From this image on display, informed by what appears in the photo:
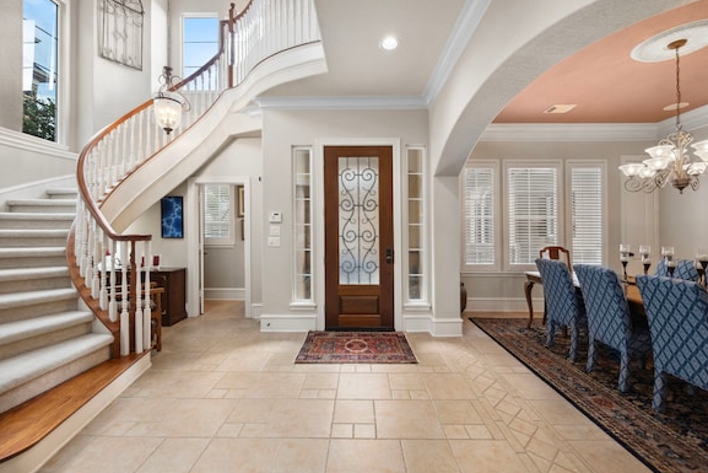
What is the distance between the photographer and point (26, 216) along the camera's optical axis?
3.65 meters

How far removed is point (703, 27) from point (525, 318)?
3.57m

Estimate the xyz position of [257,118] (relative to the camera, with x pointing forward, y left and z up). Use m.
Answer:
(4.74, 1.32, 1.61)

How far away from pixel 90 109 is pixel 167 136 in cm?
144

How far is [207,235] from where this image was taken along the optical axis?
21.5ft

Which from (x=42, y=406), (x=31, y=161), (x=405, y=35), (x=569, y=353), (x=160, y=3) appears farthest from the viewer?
(x=160, y=3)

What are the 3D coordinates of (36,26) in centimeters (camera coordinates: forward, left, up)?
(465, 423, 280)

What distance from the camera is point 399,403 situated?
2582 mm

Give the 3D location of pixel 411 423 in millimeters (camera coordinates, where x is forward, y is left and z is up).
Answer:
(2325, -381, -1227)

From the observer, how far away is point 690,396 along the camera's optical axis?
2573 millimetres

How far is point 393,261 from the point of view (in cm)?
431

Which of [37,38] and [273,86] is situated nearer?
[273,86]

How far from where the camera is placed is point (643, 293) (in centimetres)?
233

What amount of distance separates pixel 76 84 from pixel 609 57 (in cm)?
675

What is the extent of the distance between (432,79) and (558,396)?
10.3 feet

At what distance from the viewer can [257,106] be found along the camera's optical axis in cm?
465

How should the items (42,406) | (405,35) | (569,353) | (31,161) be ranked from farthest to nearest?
1. (31,161)
2. (569,353)
3. (405,35)
4. (42,406)

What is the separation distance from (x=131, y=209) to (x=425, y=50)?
3986 mm

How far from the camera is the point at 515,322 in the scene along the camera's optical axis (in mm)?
4690

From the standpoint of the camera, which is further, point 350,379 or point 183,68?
point 183,68

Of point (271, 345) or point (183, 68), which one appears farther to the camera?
point (183, 68)

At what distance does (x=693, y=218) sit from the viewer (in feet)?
15.7

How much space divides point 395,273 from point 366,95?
7.14 feet
